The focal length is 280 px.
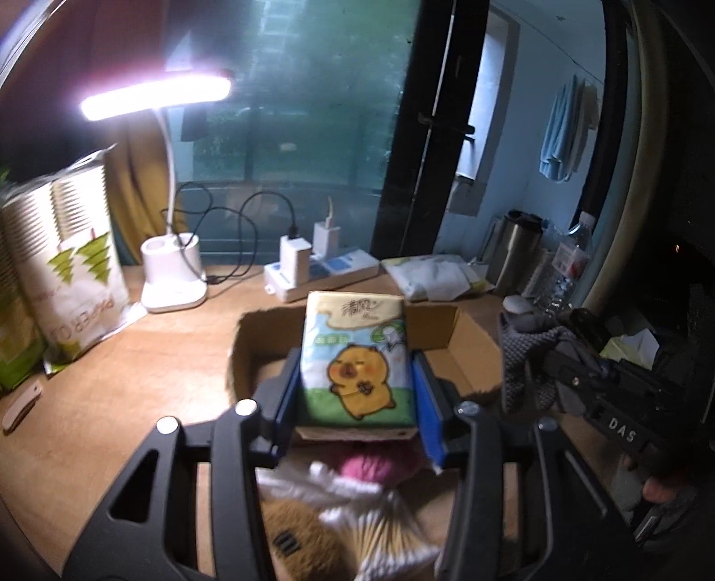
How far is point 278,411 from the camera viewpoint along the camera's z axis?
0.077 m

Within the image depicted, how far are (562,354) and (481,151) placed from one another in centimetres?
227.8

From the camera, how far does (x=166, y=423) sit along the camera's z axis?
0.061 meters

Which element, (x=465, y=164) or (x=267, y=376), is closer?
(x=267, y=376)

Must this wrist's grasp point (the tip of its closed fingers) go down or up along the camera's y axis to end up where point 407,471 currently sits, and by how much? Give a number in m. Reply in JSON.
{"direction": "down", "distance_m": 0.115}

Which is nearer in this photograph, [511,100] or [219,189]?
[219,189]

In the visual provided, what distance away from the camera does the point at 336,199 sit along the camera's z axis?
1.850 ft

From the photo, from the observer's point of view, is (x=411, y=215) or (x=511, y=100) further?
(x=511, y=100)

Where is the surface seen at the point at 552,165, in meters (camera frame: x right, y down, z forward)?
(1.211, -0.757, 1.228)

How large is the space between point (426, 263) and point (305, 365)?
419 mm

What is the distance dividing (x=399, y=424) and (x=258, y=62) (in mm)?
548

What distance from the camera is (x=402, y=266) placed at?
1.606ft

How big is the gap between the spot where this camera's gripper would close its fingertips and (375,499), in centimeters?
12.4

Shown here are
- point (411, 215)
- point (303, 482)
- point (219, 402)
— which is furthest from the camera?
point (411, 215)

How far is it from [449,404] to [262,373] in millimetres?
238

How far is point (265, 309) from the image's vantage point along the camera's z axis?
0.268m

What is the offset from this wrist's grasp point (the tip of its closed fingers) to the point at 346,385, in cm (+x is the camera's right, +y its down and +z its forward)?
(-0.3, 0.1, -3.3)

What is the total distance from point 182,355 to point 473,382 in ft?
1.155

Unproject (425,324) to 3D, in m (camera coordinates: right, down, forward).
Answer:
(0.088, 0.045, 0.330)

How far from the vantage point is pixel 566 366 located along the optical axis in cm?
15.5

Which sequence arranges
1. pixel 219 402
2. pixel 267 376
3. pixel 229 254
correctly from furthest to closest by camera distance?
pixel 229 254, pixel 267 376, pixel 219 402

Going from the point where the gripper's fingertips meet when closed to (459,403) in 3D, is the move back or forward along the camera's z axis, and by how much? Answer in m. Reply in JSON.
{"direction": "back", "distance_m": 0.050}

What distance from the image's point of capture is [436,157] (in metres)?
0.512

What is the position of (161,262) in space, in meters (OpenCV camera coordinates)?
(-0.273, -0.037, 0.319)

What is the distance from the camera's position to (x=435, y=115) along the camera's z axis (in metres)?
0.467

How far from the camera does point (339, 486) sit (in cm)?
15.3

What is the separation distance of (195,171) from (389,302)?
48.3cm
